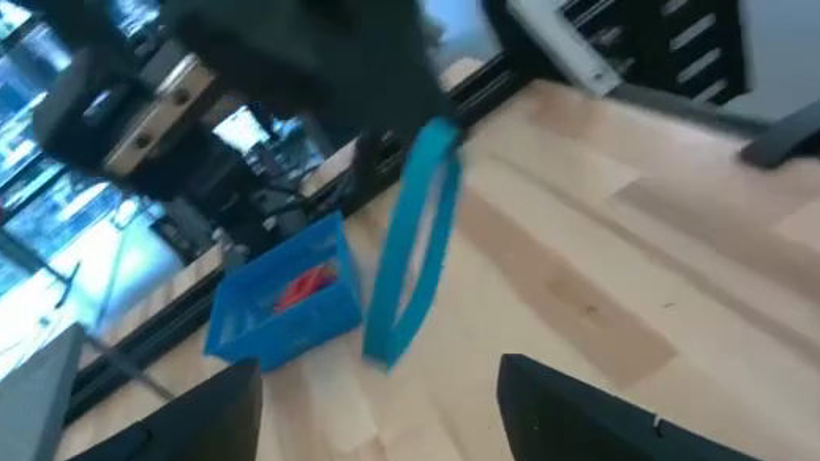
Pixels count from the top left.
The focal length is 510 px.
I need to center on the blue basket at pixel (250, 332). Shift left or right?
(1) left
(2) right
1
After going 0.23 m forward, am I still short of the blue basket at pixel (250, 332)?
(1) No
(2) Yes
2
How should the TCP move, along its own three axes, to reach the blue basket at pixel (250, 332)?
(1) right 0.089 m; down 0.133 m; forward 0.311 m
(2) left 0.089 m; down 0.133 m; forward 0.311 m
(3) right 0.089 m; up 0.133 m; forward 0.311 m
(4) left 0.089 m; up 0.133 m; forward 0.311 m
2
